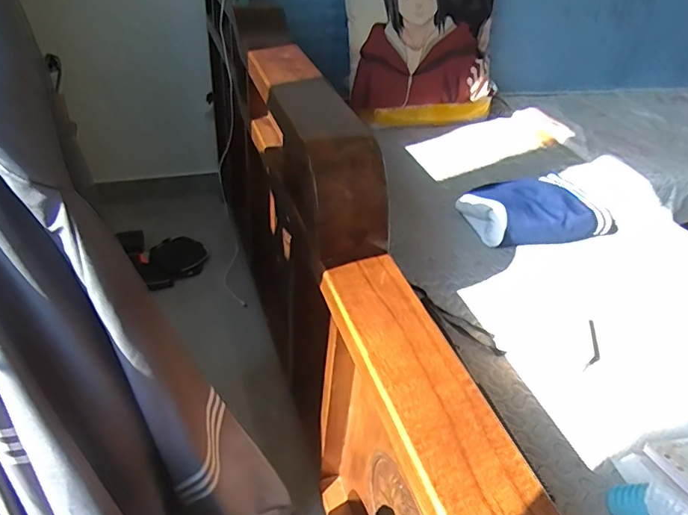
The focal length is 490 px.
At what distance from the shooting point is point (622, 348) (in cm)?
75.7

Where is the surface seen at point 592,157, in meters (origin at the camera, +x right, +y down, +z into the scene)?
(0.618, -0.247, 1.263)

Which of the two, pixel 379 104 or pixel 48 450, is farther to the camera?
pixel 379 104

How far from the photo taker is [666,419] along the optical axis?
0.662m

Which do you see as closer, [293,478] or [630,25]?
[293,478]

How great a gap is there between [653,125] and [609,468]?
1.176 m

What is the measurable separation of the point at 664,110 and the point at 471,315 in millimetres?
1165

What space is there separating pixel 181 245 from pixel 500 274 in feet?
3.156

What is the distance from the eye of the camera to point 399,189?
1059 mm

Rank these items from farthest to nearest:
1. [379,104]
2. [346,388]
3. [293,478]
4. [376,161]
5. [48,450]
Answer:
1. [379,104]
2. [293,478]
3. [346,388]
4. [376,161]
5. [48,450]

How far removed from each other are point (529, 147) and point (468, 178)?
22.9 centimetres

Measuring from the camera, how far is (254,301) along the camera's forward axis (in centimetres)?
129.5

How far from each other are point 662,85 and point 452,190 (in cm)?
105.5

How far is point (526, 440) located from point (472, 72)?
0.922 metres

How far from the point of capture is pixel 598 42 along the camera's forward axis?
152.0 centimetres

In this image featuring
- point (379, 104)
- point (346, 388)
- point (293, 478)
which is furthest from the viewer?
point (379, 104)

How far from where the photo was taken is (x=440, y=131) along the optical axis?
1303 mm

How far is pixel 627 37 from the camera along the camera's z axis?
1533mm

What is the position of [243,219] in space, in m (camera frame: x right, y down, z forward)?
(-0.265, -0.099, 1.284)

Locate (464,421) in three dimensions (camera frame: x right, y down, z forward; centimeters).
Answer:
(11.3, 15.5, 46.5)

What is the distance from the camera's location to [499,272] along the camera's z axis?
88.8 centimetres

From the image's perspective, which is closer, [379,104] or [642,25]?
[379,104]

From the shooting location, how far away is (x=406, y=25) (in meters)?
1.159
